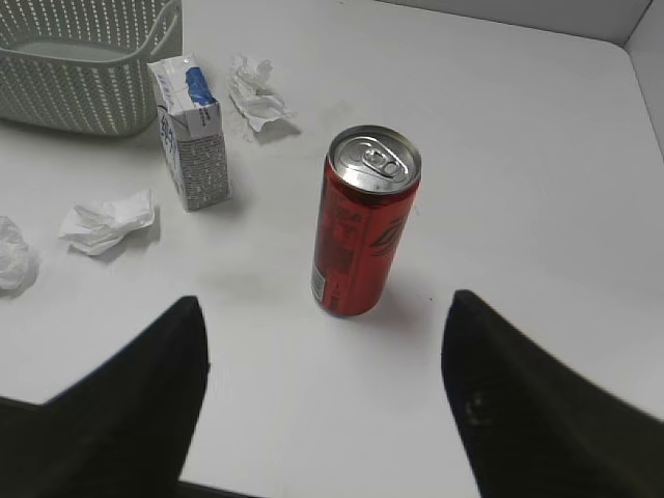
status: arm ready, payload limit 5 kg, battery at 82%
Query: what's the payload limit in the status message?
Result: the payload limit is 5 kg.
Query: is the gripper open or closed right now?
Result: it's open
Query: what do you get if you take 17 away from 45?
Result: 45 minus 17 is 28.
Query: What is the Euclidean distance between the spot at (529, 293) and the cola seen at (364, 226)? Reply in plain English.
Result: Straight-line distance, the spot at (529, 293) to the cola seen at (364, 226): 18.4 cm.
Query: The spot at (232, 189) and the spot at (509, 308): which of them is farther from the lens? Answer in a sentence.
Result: Between the spot at (232, 189) and the spot at (509, 308), the one lying at greater depth is the spot at (232, 189).
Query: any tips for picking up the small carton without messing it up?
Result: grip it gently by its sides and keep it upright so you don't crush it or spill anything inside.
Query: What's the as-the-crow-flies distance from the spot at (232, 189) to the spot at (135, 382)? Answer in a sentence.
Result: As the crow flies, the spot at (232, 189) to the spot at (135, 382) is 37.6 cm.
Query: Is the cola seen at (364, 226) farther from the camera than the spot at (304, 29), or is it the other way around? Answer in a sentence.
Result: Of the cola seen at (364, 226) and the spot at (304, 29), the one sitting further away is the spot at (304, 29).
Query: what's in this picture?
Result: a white table with a red can in the middle, a small carton, some crumpled tissues and part of a woven-look basket, with two dark gripper fingers in the foreground.
